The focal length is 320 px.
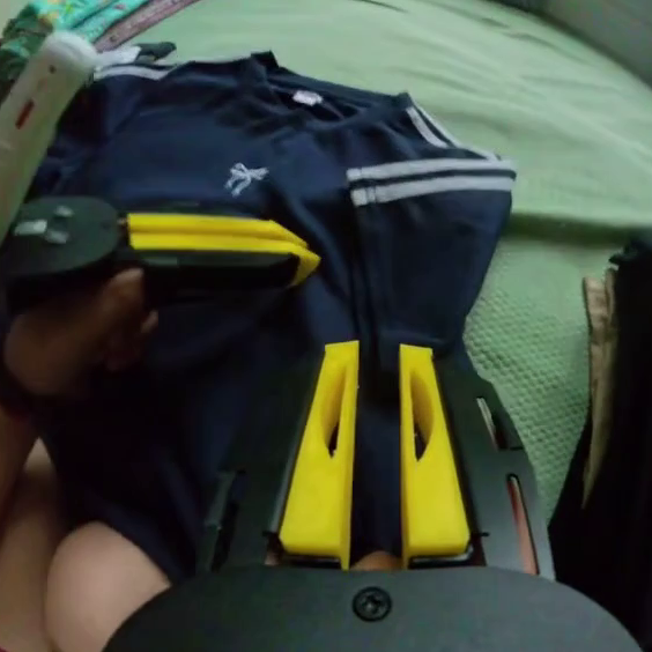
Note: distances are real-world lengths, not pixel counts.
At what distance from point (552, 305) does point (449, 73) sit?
0.36 m

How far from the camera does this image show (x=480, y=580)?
40 mm

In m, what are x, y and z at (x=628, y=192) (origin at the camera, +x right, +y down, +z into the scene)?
(0.378, -0.189, 0.280)

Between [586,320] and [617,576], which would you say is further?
[586,320]

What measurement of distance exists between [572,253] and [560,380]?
0.13 meters

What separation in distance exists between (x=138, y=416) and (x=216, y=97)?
33.1cm

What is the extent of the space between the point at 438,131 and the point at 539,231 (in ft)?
0.49

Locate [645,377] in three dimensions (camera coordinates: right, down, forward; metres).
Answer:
(0.193, 0.027, 0.132)

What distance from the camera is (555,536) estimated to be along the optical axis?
0.15m

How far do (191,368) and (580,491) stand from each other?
290mm

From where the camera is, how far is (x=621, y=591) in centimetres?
7.9

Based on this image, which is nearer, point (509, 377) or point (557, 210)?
point (509, 377)

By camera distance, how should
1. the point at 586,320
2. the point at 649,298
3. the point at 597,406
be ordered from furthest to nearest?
the point at 586,320 → the point at 597,406 → the point at 649,298

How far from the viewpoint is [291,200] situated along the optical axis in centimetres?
24.8

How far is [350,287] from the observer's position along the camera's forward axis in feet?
0.76

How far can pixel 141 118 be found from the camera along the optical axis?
0.30 meters

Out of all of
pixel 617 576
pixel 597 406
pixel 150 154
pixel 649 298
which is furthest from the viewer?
pixel 150 154

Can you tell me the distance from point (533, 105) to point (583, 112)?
5.41 inches

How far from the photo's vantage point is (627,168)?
0.30 metres

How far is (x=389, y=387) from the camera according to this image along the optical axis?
199 millimetres

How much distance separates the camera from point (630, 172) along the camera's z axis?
29.8 centimetres

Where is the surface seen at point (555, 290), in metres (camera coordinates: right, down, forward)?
(0.192, -0.035, 0.228)

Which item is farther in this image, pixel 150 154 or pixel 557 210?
pixel 150 154
